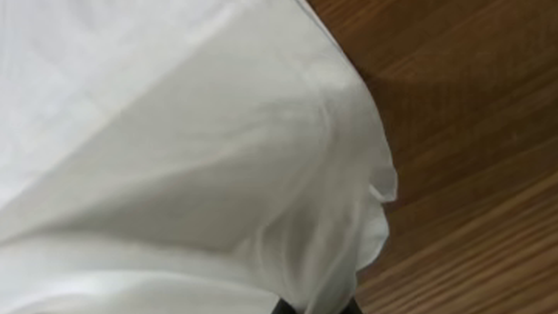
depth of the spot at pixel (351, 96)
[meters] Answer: Somewhere near 0.276 m.
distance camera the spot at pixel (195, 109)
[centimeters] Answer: Close to 31.3 cm.
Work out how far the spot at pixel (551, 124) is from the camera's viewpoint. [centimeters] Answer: Close to 24.1 cm.
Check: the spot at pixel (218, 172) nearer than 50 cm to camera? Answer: yes
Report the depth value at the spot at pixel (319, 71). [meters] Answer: Maybe 0.282 m.
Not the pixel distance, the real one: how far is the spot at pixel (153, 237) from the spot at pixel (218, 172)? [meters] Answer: It's about 0.066 m.
